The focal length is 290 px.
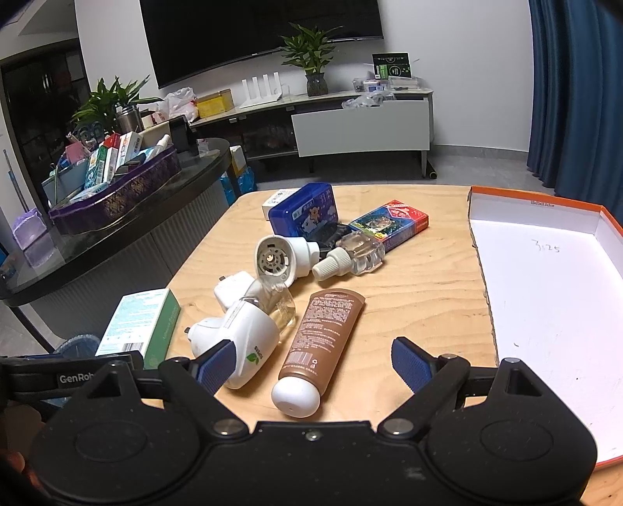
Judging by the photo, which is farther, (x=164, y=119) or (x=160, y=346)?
(x=164, y=119)

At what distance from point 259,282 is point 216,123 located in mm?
1360

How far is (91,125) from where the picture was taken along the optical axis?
50.2 centimetres

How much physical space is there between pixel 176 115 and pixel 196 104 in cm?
13.7

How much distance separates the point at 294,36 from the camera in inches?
43.88

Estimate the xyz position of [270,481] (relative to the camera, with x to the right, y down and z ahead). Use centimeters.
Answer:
(-0.8, 3.6, 4.1)

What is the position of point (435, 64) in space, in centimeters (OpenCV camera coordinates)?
(65.2, -114.1, 115.4)

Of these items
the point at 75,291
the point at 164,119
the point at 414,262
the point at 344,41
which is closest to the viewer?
the point at 414,262

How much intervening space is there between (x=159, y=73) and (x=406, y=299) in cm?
196.2

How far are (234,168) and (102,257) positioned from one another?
103.2 cm

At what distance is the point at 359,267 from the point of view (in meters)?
0.29

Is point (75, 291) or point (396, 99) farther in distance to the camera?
point (396, 99)

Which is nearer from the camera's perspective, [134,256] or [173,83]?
[134,256]

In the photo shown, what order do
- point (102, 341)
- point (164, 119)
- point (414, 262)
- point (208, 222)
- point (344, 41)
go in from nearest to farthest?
point (102, 341) < point (414, 262) < point (208, 222) < point (344, 41) < point (164, 119)

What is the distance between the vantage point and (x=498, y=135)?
4.353 ft

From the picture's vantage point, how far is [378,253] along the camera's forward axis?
294mm

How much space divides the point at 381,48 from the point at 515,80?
2.598 feet

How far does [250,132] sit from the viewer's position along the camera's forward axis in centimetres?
131.7

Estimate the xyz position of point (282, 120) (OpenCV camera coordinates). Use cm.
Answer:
(-15.8, -75.3, 125.9)

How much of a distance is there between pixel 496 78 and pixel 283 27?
1190mm

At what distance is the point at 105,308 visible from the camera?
0.44m

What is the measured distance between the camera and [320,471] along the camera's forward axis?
0.144 feet

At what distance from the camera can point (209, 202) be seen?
0.61 meters
